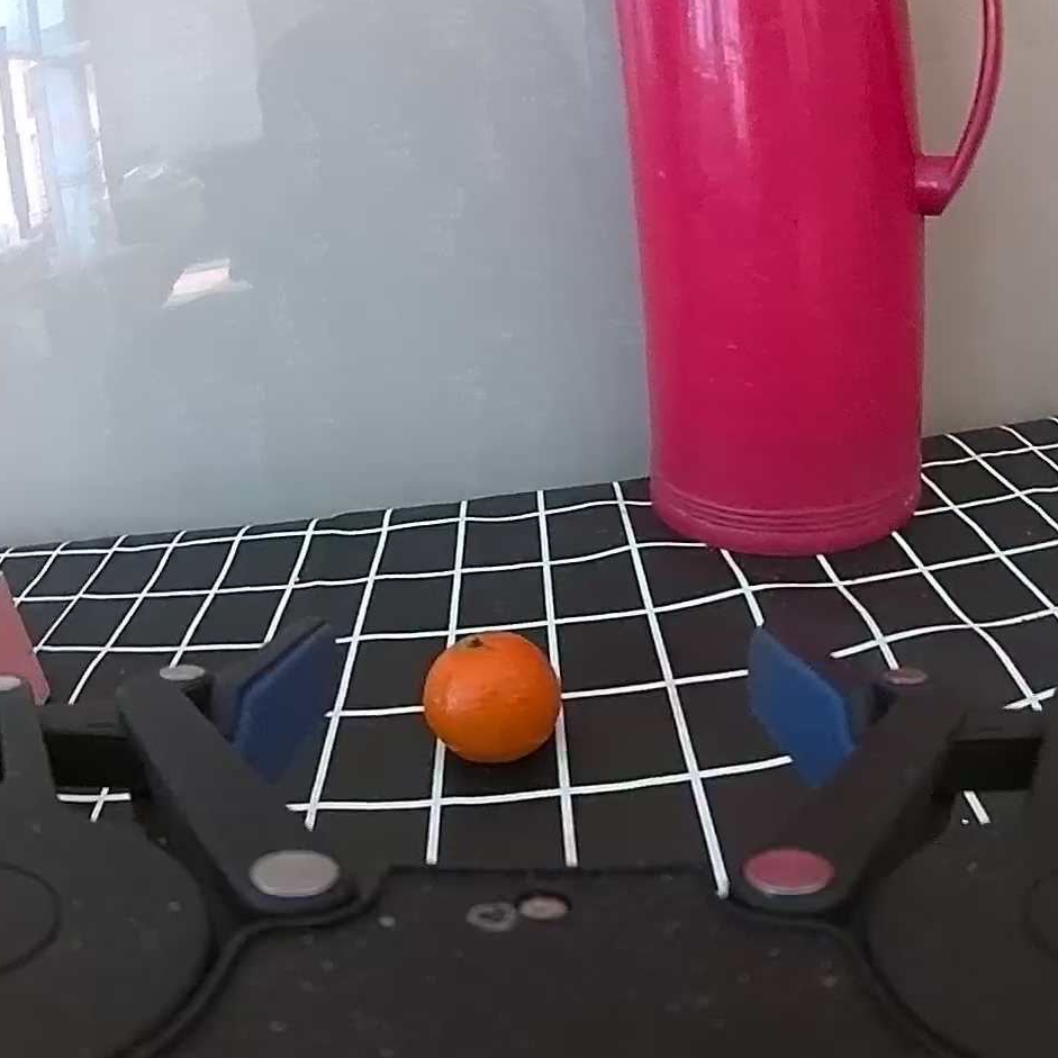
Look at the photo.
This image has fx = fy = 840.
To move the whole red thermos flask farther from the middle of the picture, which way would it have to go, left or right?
right

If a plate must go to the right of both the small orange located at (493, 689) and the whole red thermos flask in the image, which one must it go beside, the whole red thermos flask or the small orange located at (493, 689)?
the whole red thermos flask

